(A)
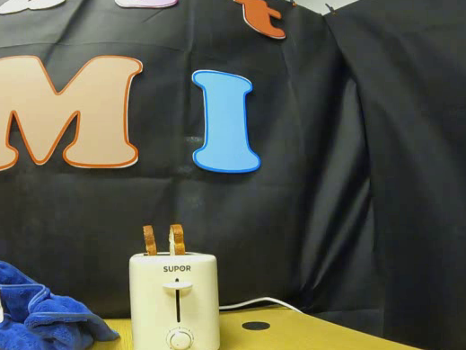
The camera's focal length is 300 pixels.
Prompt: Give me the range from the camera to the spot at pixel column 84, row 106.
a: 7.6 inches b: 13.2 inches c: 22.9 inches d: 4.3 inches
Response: c

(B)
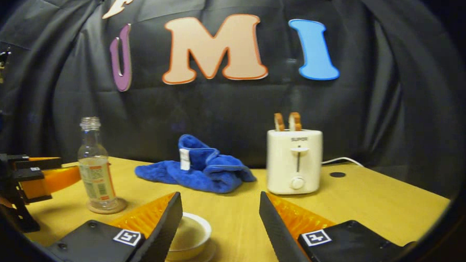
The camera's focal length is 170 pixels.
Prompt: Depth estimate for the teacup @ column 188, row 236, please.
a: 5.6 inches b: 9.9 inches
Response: a

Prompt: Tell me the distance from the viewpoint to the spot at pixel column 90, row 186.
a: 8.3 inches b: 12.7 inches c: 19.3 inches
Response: a

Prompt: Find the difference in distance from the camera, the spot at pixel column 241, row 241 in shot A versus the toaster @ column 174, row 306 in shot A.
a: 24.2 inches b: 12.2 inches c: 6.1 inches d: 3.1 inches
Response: b

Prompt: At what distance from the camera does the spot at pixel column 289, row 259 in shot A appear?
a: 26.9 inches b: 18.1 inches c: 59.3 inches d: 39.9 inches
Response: a

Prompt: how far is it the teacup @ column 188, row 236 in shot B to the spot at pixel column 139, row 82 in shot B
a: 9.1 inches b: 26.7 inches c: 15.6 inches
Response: b

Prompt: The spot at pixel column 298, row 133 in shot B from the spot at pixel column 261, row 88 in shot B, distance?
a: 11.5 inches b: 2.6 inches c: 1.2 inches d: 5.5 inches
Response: a

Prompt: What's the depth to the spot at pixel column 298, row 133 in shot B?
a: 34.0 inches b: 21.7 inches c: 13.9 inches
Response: c

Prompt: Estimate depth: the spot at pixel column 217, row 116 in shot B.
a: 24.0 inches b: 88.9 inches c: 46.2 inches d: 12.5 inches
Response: a

